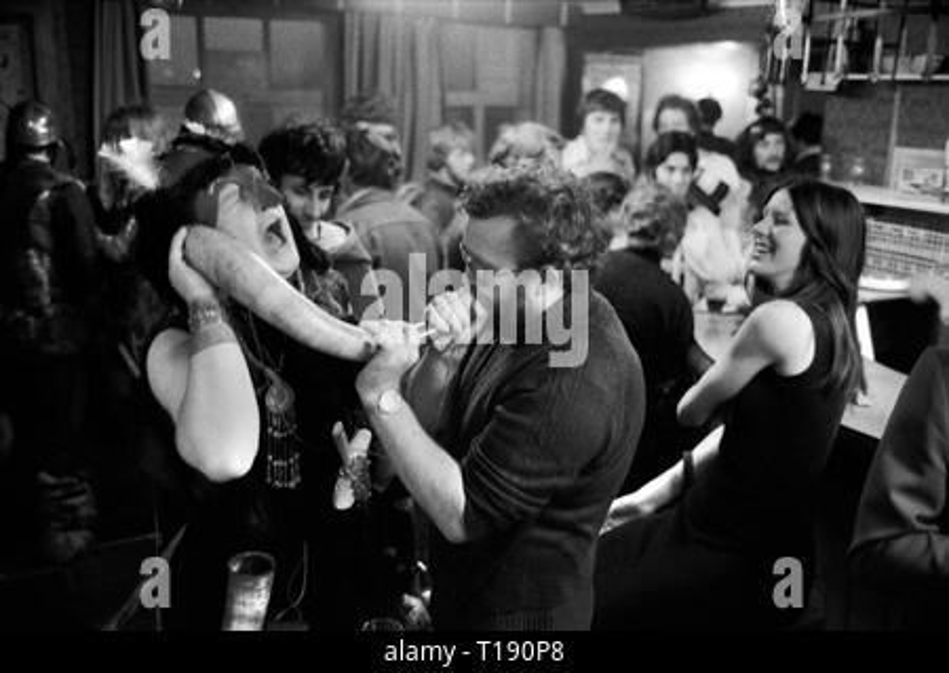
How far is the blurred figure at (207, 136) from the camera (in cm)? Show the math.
Opposite edges: (159, 164), (241, 117)
Actual size ≈ 11.9 cm
Size in the image = √((241 - 159)² + (164 - 117)²) = 95 px
Focal length ≈ 860 px
Distance from the camera = focal length × actual size / size in the image = 860 × 11.9 / 95 = 107.7 cm
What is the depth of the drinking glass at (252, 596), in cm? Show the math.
Opposite edges: (253, 551), (246, 631)
Actual size ≈ 10.7 cm
Size in the image = √((253 - 246)² + (631 - 551)²) = 80 px
Distance from the camera = focal length × actual size / size in the image = 860 × 10.7 / 80 = 115.0 cm
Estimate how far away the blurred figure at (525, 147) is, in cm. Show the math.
Opposite edges: (492, 145), (563, 144)
Actual size ≈ 21.7 cm
Size in the image = √((563 - 492)² + (145 - 144)²) = 71 px
Distance from the camera = focal length × actual size / size in the image = 860 × 21.7 / 71 = 262.8 cm
